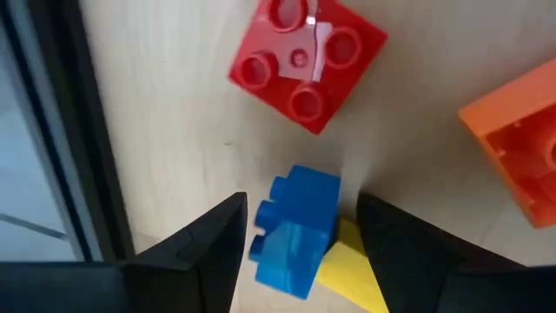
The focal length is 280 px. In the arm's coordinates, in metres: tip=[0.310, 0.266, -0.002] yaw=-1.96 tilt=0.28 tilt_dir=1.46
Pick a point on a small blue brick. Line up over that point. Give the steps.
Small blue brick: at (295, 228)
Going straight down, the gripper lands at: (306, 208)
Offset right in the picture ≈ 0.001 m
Offset up in the picture ≈ 0.007 m (measured in the arm's xy plane; from this camera angle, the point appears below the landing spot)
Picture right, in the arm's axes = (cos(yaw), sin(yaw)) = (cos(-1.96), sin(-1.96)) = (-0.379, -0.925)
Picture up, in the arm's axes = (-sin(yaw), cos(yaw)) = (0.925, -0.379)
Move = offset right * picture right + offset up * picture up = 0.001 * (-0.379, -0.925) + 0.007 * (0.925, -0.379) = (0.006, -0.004) m
New position = tip + move = (0.310, 0.266) + (0.006, -0.004) = (0.316, 0.262) m
Length of the move = sqrt(0.006^2 + (-0.004)^2) = 0.007 m
Lined up before the move (within 0.02 m)? 0.007 < 0.02, so yes
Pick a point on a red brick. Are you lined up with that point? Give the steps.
Red brick: at (307, 53)
Going straight down, the gripper lands at: (306, 208)
Offset right in the picture ≈ 0.002 m
Offset up in the picture ≈ 0.057 m
Picture right, in the arm's axes = (cos(yaw), sin(yaw)) = (cos(-1.96), sin(-1.96)) = (-0.379, -0.925)
Picture up, in the arm's axes = (-sin(yaw), cos(yaw)) = (0.925, -0.379)
Move = offset right * picture right + offset up * picture up = 0.002 * (-0.379, -0.925) + 0.057 * (0.925, -0.379) = (0.052, -0.023) m
New position = tip + move = (0.310, 0.266) + (0.052, -0.023) = (0.362, 0.243) m
Length of the move = sqrt(0.052^2 + (-0.023)^2) = 0.057 m
Lined up (within 0.02 m)? 0.057 >= 0.02, so no
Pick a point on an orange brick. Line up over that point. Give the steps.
Orange brick: at (516, 135)
Going straight down, the gripper lands at: (306, 208)
Offset right in the picture ≈ 0.051 m
Offset up in the picture ≈ 0.041 m
Picture right, in the arm's axes = (cos(yaw), sin(yaw)) = (cos(-1.96), sin(-1.96)) = (-0.379, -0.925)
Picture up, in the arm's axes = (-sin(yaw), cos(yaw)) = (0.925, -0.379)
Move = offset right * picture right + offset up * picture up = 0.051 * (-0.379, -0.925) + 0.041 * (0.925, -0.379) = (0.019, -0.063) m
New position = tip + move = (0.310, 0.266) + (0.019, -0.063) = (0.329, 0.203) m
Length of the move = sqrt(0.019^2 + (-0.063)^2) = 0.066 m
Lined up before the move (within 0.02 m)? 0.066 >= 0.02, so no
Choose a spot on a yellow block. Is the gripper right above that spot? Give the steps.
Yellow block: at (347, 266)
Going straight down, the gripper lands at: (306, 208)
Offset right in the picture ≈ 0.018 m
Offset up in the picture ≈ -0.015 m
Picture right, in the arm's axes = (cos(yaw), sin(yaw)) = (cos(-1.96), sin(-1.96)) = (-0.379, -0.925)
Picture up, in the arm's axes = (-sin(yaw), cos(yaw)) = (0.925, -0.379)
Move = offset right * picture right + offset up * picture up = 0.018 * (-0.379, -0.925) + (-0.015) * (0.925, -0.379) = (-0.021, -0.011) m
New position = tip + move = (0.310, 0.266) + (-0.021, -0.011) = (0.289, 0.255) m
Length of the move = sqrt((-0.021)^2 + (-0.011)^2) = 0.024 m
Lined up (within 0.02 m)? 0.024 >= 0.02, so no
